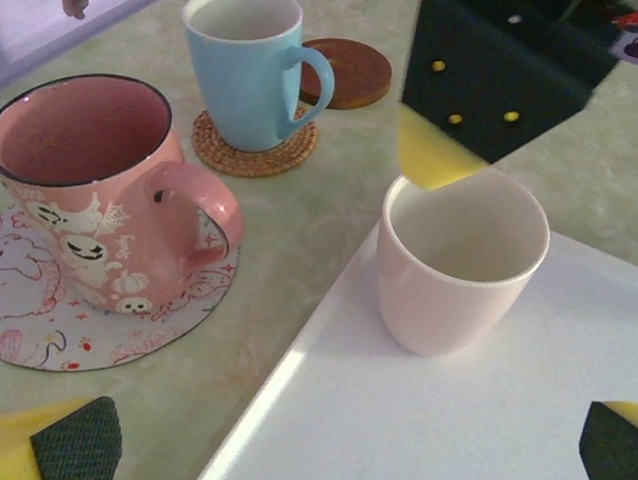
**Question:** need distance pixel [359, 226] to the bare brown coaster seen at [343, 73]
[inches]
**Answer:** 7.5

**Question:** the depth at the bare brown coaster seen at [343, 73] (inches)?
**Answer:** 18.7

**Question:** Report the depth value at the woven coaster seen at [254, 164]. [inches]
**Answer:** 15.6

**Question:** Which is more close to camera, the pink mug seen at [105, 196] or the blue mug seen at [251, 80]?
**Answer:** pink mug

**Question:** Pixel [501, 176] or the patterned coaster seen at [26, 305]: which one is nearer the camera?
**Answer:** pixel [501, 176]

